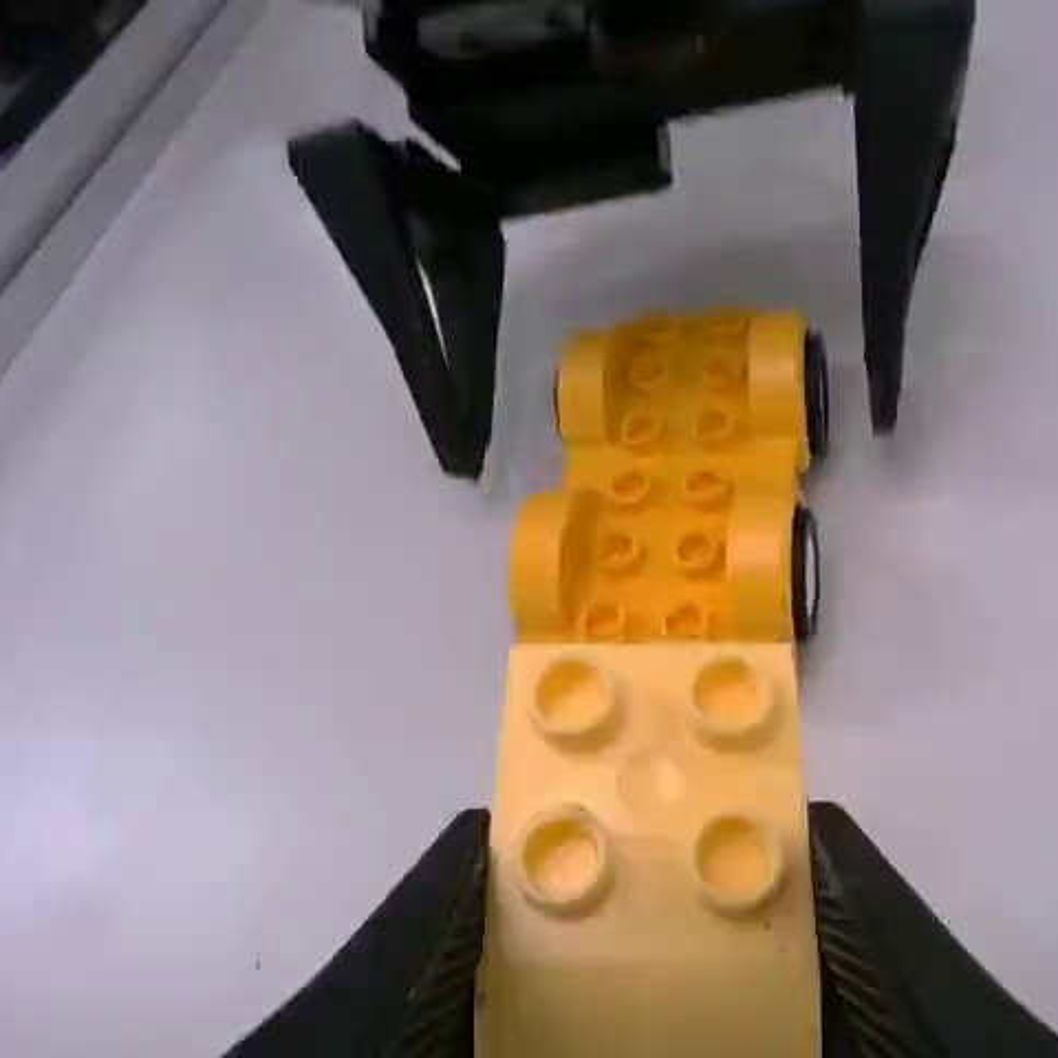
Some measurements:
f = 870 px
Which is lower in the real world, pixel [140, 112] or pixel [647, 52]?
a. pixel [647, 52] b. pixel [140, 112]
b. pixel [140, 112]

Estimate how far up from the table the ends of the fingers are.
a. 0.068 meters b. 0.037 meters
a. 0.068 meters

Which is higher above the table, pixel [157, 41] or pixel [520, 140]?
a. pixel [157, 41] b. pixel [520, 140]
b. pixel [520, 140]

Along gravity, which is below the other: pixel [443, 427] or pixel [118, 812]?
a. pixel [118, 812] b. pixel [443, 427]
a. pixel [118, 812]

